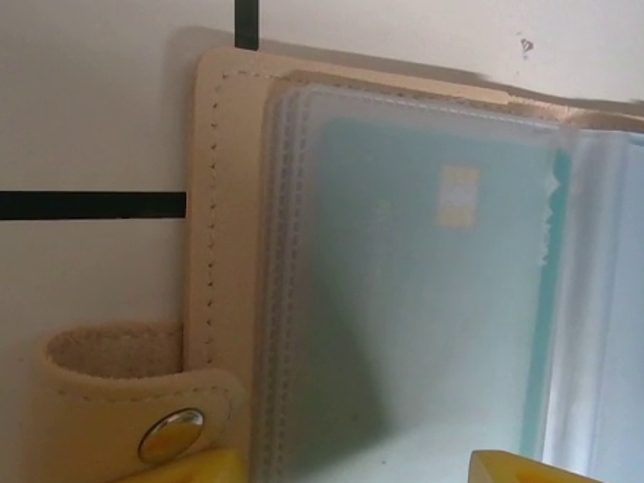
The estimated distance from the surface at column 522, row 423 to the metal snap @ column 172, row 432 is 7 cm.
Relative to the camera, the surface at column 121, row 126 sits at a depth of 9 cm.
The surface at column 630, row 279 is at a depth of 13 cm.
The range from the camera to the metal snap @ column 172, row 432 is 8 cm.
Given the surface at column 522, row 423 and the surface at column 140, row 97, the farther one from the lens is the surface at column 522, row 423.
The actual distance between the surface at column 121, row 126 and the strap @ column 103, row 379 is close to 4 cm.
